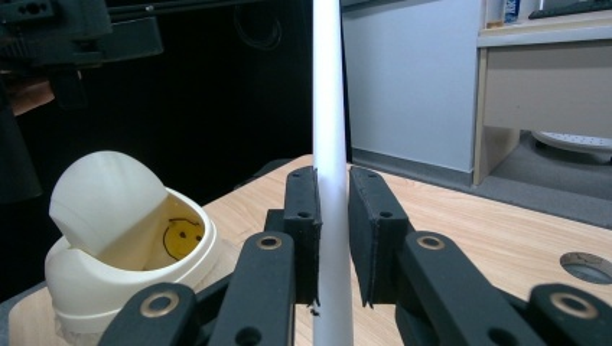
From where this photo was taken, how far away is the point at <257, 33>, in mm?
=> ~1601 millimeters
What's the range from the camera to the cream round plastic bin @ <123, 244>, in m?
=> ~0.241 meters
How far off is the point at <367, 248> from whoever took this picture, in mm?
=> ~76 millimeters
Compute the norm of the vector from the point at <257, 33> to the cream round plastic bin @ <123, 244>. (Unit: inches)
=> ~61.6 inches
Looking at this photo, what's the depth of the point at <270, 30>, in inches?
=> ~64.8 inches
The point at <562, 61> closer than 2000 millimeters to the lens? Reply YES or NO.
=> YES
